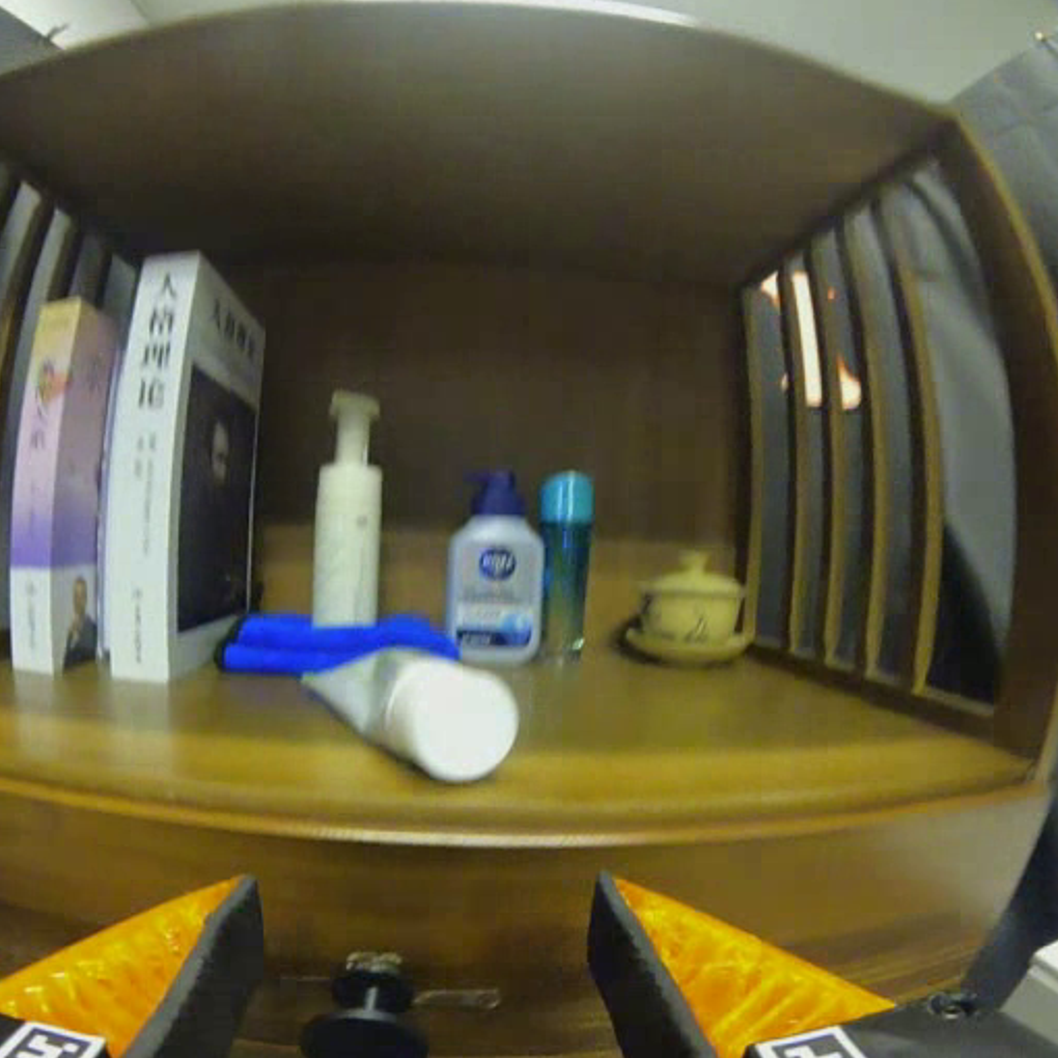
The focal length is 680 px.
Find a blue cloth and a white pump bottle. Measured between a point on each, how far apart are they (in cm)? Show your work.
Blue cloth: pixel (326, 642), depth ≈ 37.5 cm
White pump bottle: pixel (347, 519), depth ≈ 42.8 cm
Offset across the image ≈ 8.8 cm
Depth offset = 42.8 - 37.5 = 5.3 cm
Total distance = √(offset across the image² + depth offset²) = √(8.8² + 5.3²) = 10.3 cm
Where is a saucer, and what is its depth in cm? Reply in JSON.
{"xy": [691, 652], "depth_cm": 42.9}
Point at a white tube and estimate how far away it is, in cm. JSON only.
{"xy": [420, 708], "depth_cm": 20.6}
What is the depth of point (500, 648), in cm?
42.4
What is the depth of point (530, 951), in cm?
18.2
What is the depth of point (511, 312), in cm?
51.6
